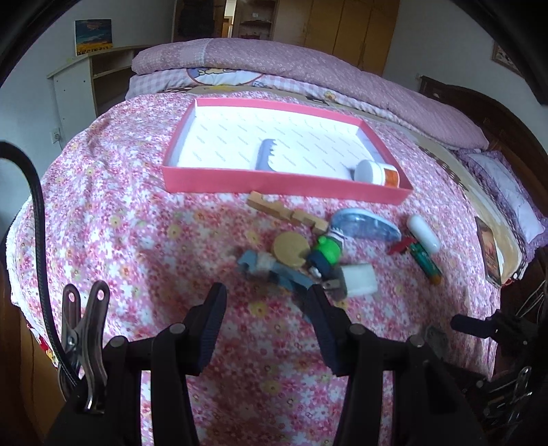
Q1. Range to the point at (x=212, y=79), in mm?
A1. It's roughly 574 mm from the lens.

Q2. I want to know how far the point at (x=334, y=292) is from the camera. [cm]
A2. 15.3 cm from the camera.

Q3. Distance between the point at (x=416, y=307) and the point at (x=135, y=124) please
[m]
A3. Around 0.483 m.

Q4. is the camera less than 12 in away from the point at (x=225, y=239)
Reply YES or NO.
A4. YES

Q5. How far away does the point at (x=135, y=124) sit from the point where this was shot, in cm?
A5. I'd say 28.4 cm.

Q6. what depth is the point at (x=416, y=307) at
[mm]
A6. That's 161 mm.

